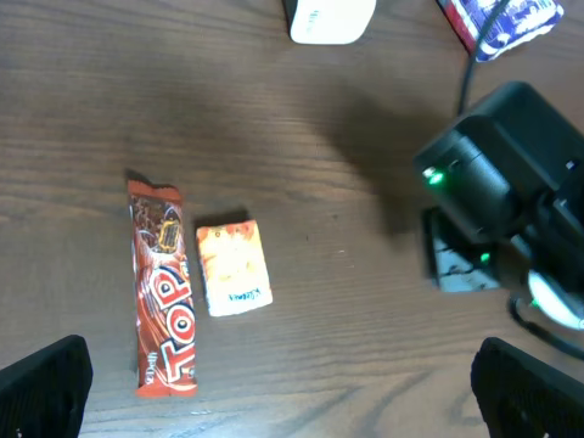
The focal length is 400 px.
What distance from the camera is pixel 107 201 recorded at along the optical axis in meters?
0.344

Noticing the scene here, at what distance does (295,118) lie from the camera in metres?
0.420

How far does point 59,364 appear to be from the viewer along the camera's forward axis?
8.5cm

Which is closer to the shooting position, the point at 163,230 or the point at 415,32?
the point at 163,230

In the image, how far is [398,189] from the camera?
1.431 ft

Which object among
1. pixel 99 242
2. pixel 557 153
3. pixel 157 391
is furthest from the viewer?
pixel 99 242

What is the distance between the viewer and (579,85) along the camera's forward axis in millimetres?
573

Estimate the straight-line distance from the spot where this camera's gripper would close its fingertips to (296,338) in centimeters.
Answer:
27.9

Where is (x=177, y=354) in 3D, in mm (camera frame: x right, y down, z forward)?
(-91, 107, 309)

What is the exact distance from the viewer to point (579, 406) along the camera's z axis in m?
0.065

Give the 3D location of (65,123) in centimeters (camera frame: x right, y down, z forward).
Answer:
(-20.6, -8.6, 34.9)

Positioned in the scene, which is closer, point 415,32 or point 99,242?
point 99,242

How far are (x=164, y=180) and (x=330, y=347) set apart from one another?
0.718 feet

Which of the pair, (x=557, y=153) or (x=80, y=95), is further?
(x=80, y=95)

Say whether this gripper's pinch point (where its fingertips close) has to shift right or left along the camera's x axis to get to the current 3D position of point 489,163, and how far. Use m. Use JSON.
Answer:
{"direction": "right", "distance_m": 0.096}

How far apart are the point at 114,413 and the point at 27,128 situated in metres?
0.254

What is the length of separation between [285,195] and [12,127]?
0.825 feet

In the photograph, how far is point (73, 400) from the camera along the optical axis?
0.091 m

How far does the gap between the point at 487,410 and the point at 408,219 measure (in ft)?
1.153

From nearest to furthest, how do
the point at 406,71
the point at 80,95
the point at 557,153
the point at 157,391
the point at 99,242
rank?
the point at 557,153 → the point at 157,391 → the point at 99,242 → the point at 80,95 → the point at 406,71

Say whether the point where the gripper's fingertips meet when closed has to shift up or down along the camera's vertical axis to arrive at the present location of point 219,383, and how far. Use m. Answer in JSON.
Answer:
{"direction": "down", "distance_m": 0.107}

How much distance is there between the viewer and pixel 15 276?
308mm

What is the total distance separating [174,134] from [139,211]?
87mm

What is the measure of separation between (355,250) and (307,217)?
0.197ft

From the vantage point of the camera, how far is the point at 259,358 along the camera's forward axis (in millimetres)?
349

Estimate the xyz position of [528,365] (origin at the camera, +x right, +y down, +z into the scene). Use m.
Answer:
(0.046, 0.029, 0.078)

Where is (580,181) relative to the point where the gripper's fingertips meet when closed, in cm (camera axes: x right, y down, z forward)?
(12.8, -5.0, 7.7)
